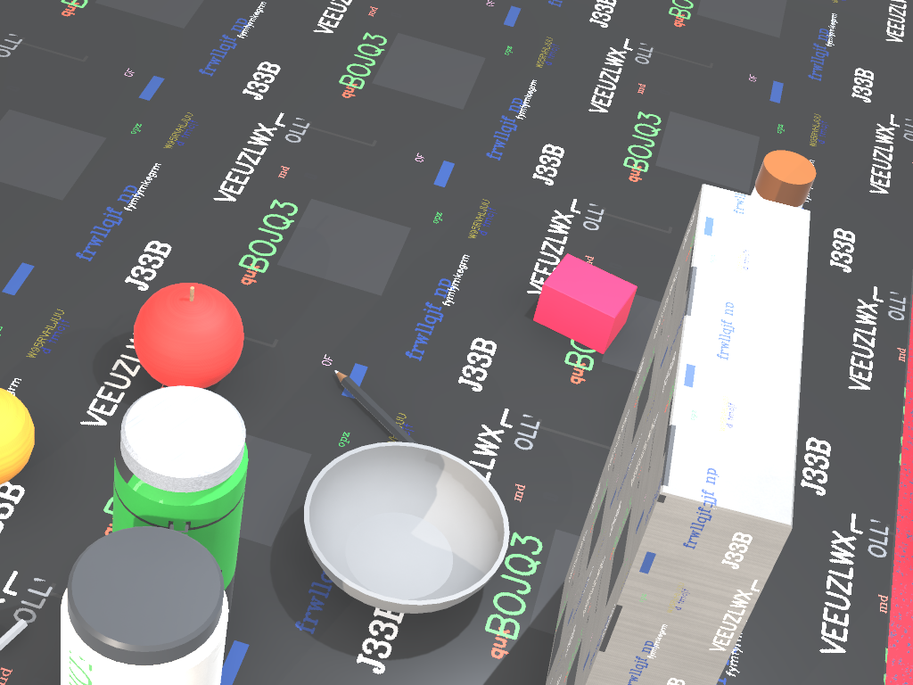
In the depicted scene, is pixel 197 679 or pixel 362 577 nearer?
pixel 197 679

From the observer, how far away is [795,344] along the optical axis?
0.697 m

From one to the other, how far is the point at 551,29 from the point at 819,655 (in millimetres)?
634

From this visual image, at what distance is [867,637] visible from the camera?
98.7 cm

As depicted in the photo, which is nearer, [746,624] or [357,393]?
[746,624]

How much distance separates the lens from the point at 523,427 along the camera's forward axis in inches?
41.84

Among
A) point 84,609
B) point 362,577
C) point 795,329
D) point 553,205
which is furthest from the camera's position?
point 553,205

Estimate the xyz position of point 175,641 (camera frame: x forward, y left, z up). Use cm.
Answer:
(75.2, 12.9, -13.7)

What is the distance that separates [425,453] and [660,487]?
1.218ft

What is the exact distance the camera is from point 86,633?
75.3cm

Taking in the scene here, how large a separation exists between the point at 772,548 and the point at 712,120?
760 millimetres

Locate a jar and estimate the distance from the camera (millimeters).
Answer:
(143,612), 761 millimeters

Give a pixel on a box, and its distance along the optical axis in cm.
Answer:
(695, 460), 63.9 cm

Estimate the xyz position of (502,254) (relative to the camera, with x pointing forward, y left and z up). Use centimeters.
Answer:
(118.0, -3.3, 6.3)

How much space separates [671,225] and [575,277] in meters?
0.147

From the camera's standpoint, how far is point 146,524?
0.815 m

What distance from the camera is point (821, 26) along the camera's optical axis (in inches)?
58.02

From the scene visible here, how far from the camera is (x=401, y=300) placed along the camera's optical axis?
3.704ft

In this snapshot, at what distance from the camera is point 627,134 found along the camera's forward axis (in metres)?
1.309
